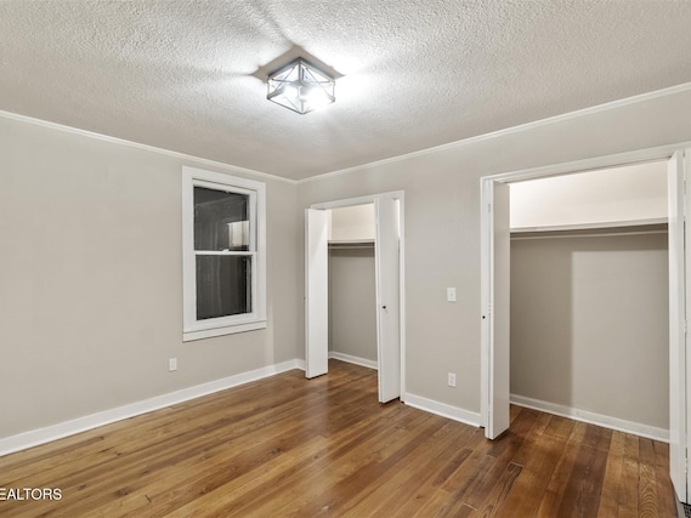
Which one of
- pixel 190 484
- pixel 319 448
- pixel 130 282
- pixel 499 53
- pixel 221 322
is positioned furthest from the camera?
pixel 221 322

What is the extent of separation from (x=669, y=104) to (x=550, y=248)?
1.43m

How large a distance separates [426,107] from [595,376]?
275 cm

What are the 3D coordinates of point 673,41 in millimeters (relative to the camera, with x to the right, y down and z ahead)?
(1661, -1103, 1832)

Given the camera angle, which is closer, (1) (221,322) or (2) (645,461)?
(2) (645,461)

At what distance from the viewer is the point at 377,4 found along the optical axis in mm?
1558

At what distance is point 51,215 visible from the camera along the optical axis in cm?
284

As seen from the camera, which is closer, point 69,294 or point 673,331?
point 673,331

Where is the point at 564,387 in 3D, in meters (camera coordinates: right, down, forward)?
(2.03, 1.20, 3.34)

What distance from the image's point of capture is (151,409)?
3.40m

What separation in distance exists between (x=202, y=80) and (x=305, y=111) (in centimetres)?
66

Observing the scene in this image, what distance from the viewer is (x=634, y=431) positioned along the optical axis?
298 cm

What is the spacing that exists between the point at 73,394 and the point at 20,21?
2711 mm

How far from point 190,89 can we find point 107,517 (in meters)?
2.60

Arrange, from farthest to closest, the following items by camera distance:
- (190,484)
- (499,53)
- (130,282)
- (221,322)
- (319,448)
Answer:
(221,322) → (130,282) → (319,448) → (190,484) → (499,53)

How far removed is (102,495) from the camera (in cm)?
218

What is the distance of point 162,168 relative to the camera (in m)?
3.51

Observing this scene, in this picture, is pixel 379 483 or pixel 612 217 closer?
pixel 379 483

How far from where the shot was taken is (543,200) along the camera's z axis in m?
3.57

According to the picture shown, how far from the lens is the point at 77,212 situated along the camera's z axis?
297 cm

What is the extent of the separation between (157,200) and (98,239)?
2.09ft

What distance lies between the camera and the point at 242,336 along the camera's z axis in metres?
4.20

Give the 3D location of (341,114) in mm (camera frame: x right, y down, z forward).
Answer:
(-31, -1099, 2705)
